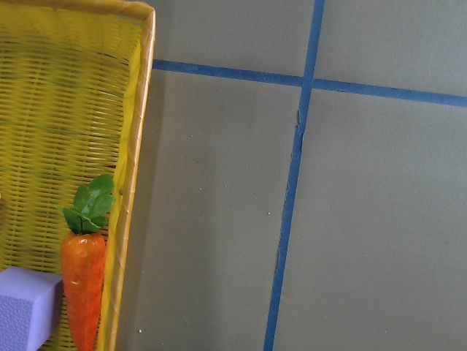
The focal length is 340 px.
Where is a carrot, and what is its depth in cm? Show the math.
Pixel: (83, 246)
Opposite edges: (71, 334), (91, 181)
Size in the image = √((91 − 71)² + (334 − 181)²) = 154 px
Real size ≈ 16.0 cm
Depth = focal length × real size ÷ size in the image = 340 × 16.0 ÷ 154 = 35.3 cm
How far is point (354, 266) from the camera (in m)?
0.358
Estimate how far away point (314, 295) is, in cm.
36.2
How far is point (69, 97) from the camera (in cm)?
35.0
